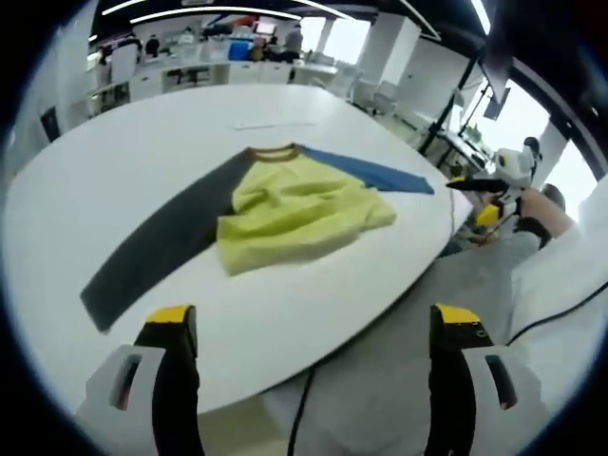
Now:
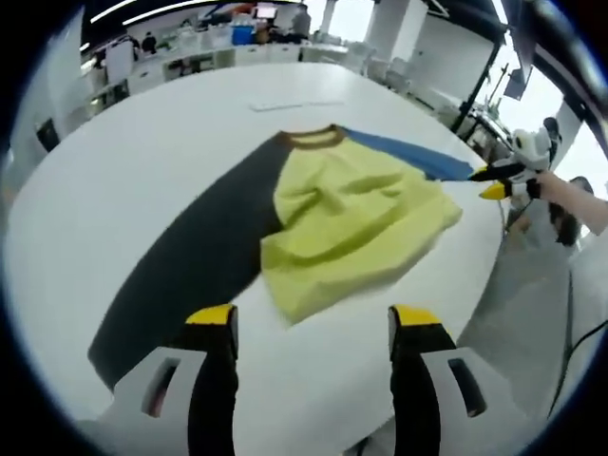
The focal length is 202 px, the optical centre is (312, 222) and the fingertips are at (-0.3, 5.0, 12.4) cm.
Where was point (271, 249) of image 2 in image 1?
[224, 225]
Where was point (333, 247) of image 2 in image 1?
[268, 229]
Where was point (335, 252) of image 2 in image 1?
[270, 232]
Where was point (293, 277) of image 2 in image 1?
[236, 245]
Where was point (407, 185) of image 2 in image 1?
[343, 192]
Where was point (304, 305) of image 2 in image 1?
[242, 264]
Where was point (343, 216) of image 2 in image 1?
[279, 209]
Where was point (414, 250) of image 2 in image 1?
[331, 238]
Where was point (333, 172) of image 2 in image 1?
[282, 179]
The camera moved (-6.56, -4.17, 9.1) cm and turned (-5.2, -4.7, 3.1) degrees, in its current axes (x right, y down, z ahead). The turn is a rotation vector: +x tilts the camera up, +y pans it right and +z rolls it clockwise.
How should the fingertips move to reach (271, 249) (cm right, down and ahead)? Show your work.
In image 1: (224, 225)
Lens distortion: small
Corrected for the turn = (224, 225) rotated by (5.2, 4.7, -3.1) degrees = (243, 211)
Shift in y = 211 - 249 = -38 px
Pixels from centre = 211 - 222 = -11 px
Depth = (focal length * move down - pixels from centre * move ahead) / shift = (202 * (-4.17) - (-11) * 9.1) / (-38) = (-842.34 - (-100.1)) / (-38) = -742.24 / (-38) = 19.5 cm
Right of the camera = (x - centre x) * depth / focal length = (271 - 312) * 19.5 / 202 = -4.0 cm
Down from the camera = (y - centre y) * depth / focal length = (249 - 222) * 19.5 / 202 = 2.6 cm
Offset = (right, down, depth) - fingertips = (-4.0, 2.6, 19.5) - (-0.3, 5.0, 12.4) = (-3.7, -2.4, 7.1) cm
Is that point where the fingertips would close? no
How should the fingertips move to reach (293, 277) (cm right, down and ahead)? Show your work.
In image 1: (236, 245)
Lens distortion: small
Corrected for the turn = (236, 245) rotated by (5.2, 4.7, -3.1) degrees = (256, 230)
Shift in y = 230 - 277 = -47 px
Pixels from centre = 230 - 222 = 8 px
Depth = (focal length * move down - pixels from centre * move ahead) / shift = (202 * (-4.17) - 8 * 9.1) / (-47) = (-842.34 - 72.8) / (-47) = -915.14 / (-47) = 19.5 cm
Right of the camera: about -1.9 cm
Down from the camera: about 5.5 cm
Offset = (right, down, depth) - fingertips = (-1.9, 5.5, 19.5) - (-0.3, 5.0, 12.4) = (-1.6, 0.5, 7.1) cm
Is that point where the fingertips would close? no
